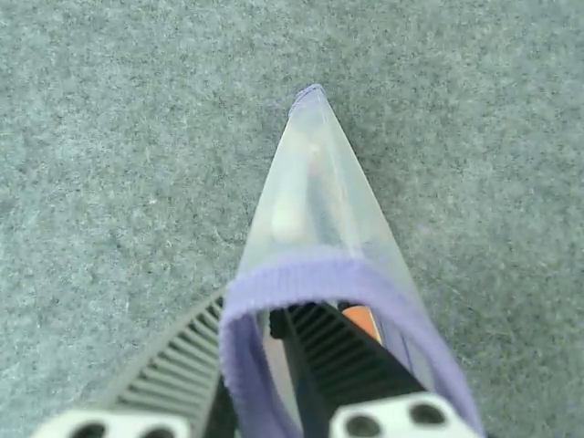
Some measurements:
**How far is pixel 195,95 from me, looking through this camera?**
From the viewpoint of this photo, pixel 195,95 is 24.6 cm away.

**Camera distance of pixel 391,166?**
Pixel 391,166 lies at roughly 26.4 cm from the camera.

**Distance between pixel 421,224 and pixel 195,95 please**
The segment joining pixel 421,224 and pixel 195,95 has a length of 16.3 cm.

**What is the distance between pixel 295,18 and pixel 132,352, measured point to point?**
Straight-line distance, pixel 295,18 to pixel 132,352: 22.4 cm.

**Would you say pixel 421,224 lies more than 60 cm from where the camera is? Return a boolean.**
False

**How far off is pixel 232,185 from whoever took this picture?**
The range from the camera to pixel 232,185 is 25.4 cm.

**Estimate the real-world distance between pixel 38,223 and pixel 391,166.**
The distance of pixel 38,223 from pixel 391,166 is about 21.5 cm.

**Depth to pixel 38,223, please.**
The scene depth at pixel 38,223 is 24.3 cm.

